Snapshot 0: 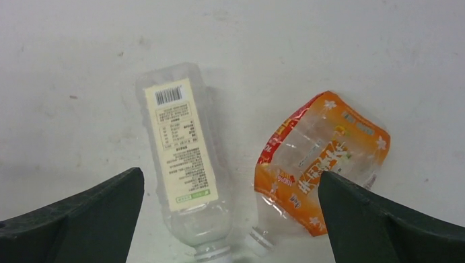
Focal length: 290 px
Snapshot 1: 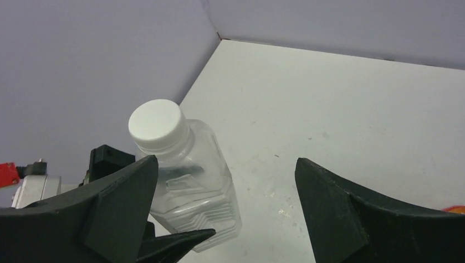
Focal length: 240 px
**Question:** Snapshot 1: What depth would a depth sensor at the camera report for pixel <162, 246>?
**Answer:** 23.5 cm

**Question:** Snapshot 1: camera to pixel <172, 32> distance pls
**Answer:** 73.0 cm

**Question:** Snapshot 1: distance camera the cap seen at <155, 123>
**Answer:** 16.6 cm

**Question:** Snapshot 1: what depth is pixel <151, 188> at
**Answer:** 13.6 cm

